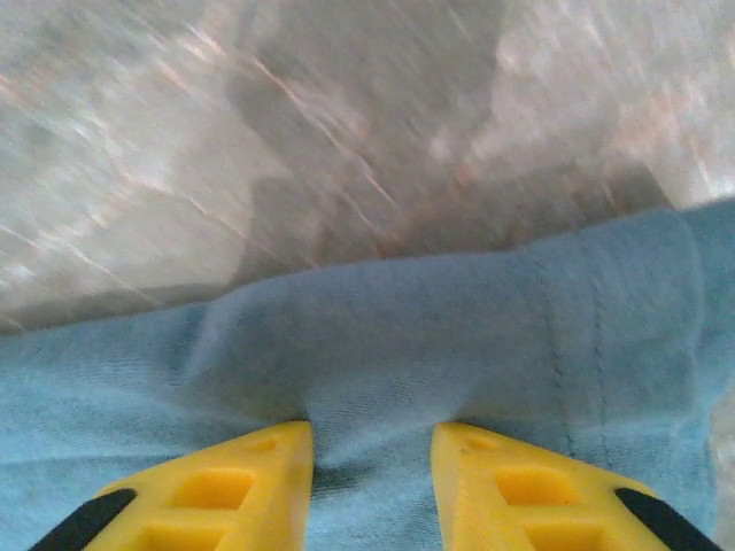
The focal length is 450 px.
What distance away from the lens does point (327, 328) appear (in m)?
0.079

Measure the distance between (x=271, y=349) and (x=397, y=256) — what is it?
0.093 ft

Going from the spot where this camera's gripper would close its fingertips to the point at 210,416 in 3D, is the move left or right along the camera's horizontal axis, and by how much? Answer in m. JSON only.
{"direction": "left", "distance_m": 0.032}

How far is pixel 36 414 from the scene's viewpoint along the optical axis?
0.288 ft

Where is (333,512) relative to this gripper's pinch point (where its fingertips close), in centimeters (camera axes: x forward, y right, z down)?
(0.5, -0.9, 1.8)

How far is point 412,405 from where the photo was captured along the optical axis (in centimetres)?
8.4

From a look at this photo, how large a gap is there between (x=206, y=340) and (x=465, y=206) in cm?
5.1

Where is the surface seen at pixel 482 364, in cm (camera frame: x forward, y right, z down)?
(8.0, 2.0, 1.7)

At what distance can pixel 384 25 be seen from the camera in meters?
0.061

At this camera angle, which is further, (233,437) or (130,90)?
(233,437)

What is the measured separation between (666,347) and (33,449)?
12.4 centimetres

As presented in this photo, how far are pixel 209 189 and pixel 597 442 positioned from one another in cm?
8.5

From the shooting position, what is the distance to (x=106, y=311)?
82 mm

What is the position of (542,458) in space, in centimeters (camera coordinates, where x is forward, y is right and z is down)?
(7.2, 2.8, 3.0)

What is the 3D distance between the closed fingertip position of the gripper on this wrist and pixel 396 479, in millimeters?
10

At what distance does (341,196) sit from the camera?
7.2cm

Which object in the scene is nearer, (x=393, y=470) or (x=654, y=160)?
(x=654, y=160)

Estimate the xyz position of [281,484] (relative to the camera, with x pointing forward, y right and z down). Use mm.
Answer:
(66, -13, 32)

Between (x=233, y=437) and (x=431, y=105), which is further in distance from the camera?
(x=233, y=437)

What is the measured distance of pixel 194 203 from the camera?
73 mm

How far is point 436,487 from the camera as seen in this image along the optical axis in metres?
0.091

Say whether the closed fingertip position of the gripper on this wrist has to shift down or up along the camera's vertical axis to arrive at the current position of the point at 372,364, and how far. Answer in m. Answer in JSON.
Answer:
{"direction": "up", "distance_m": 0.018}

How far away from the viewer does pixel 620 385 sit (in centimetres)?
8.0

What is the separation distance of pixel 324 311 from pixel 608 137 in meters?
0.053

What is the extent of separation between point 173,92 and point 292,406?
5.7 centimetres
